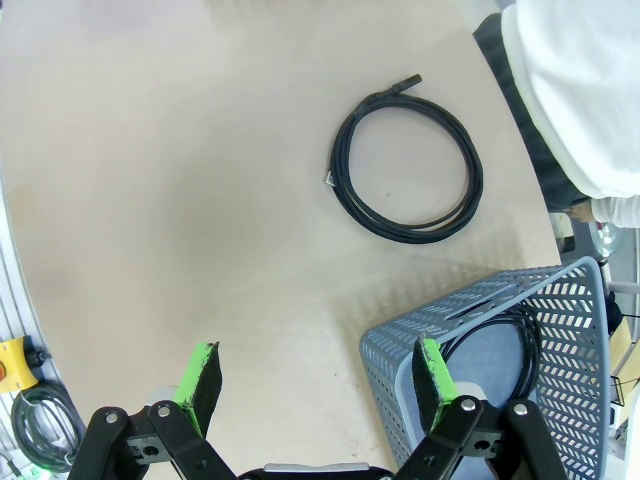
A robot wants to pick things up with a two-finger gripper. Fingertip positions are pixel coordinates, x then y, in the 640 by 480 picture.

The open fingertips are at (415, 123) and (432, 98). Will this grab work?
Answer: Yes

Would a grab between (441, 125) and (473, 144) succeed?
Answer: No

